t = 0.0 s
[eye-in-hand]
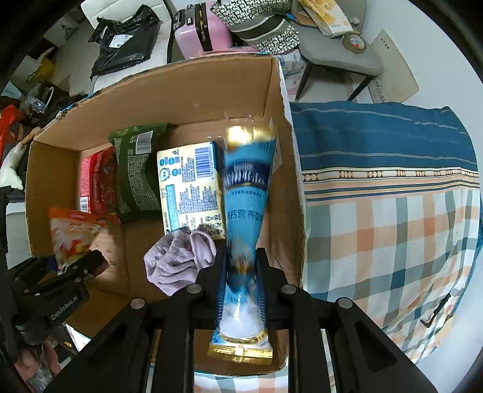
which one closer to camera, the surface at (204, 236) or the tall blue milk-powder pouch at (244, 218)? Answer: Looks like the tall blue milk-powder pouch at (244, 218).
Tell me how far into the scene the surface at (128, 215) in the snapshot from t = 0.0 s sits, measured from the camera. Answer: 8.2 inches from the camera.
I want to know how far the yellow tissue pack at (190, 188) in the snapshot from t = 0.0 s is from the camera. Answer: It's roughly 6.7 inches from the lens.
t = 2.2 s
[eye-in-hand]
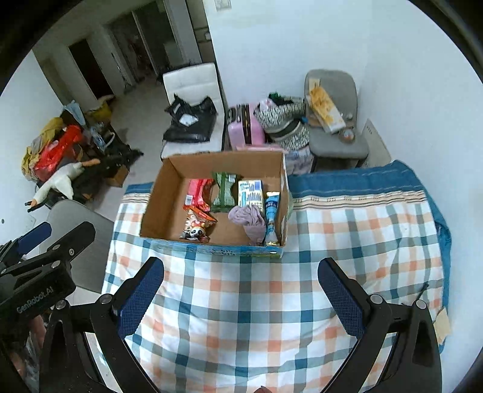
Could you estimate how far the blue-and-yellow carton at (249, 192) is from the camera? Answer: Somewhere near 19.2 inches.
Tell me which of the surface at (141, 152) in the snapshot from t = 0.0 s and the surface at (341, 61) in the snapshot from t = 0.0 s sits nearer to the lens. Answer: Closer: the surface at (141, 152) in the snapshot from t = 0.0 s
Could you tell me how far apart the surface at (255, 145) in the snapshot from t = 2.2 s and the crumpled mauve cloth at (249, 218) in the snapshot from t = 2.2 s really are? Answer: Somewhere around 35.4 inches.
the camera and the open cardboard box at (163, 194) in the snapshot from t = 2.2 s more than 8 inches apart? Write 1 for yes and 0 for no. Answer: 1
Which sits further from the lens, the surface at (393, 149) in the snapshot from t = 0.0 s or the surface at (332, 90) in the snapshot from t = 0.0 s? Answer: My answer is the surface at (332, 90) in the snapshot from t = 0.0 s.
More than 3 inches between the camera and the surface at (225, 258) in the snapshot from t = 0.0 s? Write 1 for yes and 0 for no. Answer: 1
